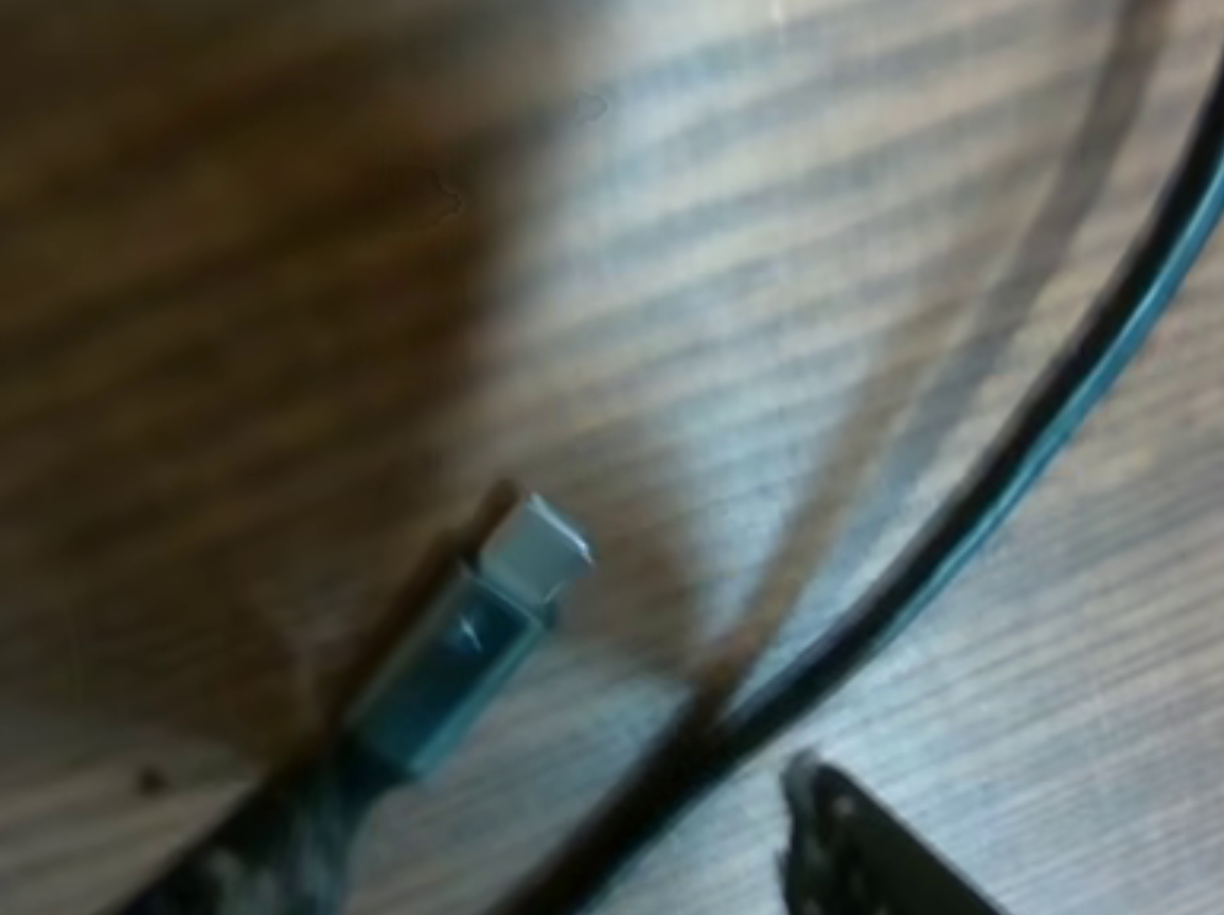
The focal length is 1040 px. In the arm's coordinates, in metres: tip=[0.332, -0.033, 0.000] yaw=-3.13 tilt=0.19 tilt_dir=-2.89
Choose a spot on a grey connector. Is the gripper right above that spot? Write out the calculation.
Grey connector: pixel (488, 614)
Where the gripper would land: (548, 723)
Gap right in the image ≈ -0.006 m
Gap up in the image ≈ 0.015 m
Image right, in the arm's axes = (cos(yaw), sin(yaw)) = (cos(-3.13), sin(-3.13)) = (-1.000, -0.012)
Image up, in the arm's axes = (-sin(yaw), cos(yaw)) = (0.012, -1.000)
Move = gap right * image right + gap up * image up = -0.006 * (-1.000, -0.012) + 0.015 * (0.012, -1.000) = (0.006, -0.015) m
Goal = tip + move = (0.332, -0.033) + (0.006, -0.015) = (0.338, -0.048) m
Distance to move = sqrt(0.006^2 + (-0.015)^2) = 0.016 m
Lined up (within 0.02 m)? 0.016 < 0.02, so yes
